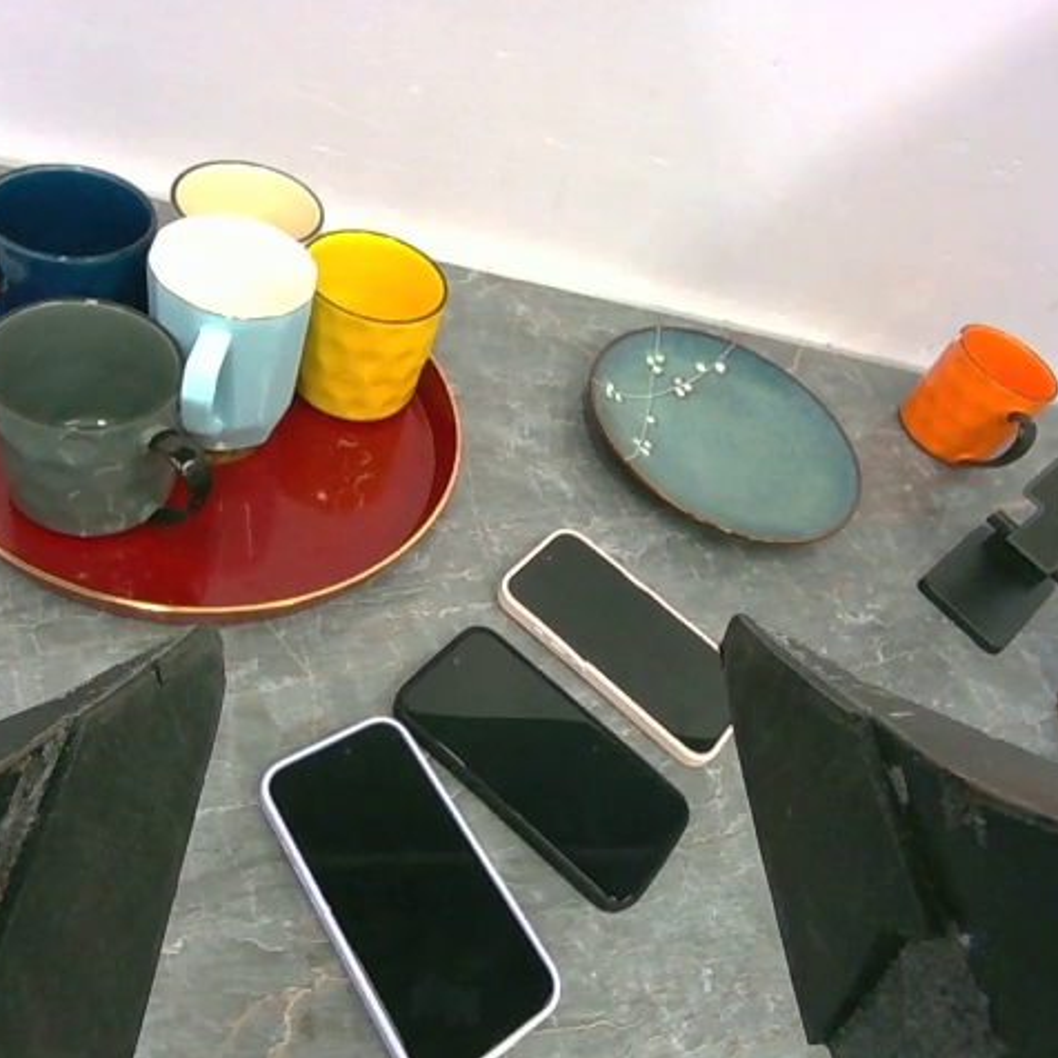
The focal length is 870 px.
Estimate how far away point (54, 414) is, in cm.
44.9
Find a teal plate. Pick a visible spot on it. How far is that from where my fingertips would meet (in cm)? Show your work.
Where the fingertips would meet: at (474, 641), depth ≈ 14.9 cm
Teal plate: at (705, 423), depth ≈ 64.6 cm
Ahead = object depth − fingertip depth = 64.6 − 14.9 = 49.7 cm
Right of the fingertips ≈ 16.6 cm
Down from the fingertips ≈ -10.0 cm
Straight-line distance = √(ahead² + right² + down²) = √(49.7² + 16.6² + (-10.0)²) = 53.3 cm
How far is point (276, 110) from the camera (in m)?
0.631
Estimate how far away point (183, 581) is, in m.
0.443
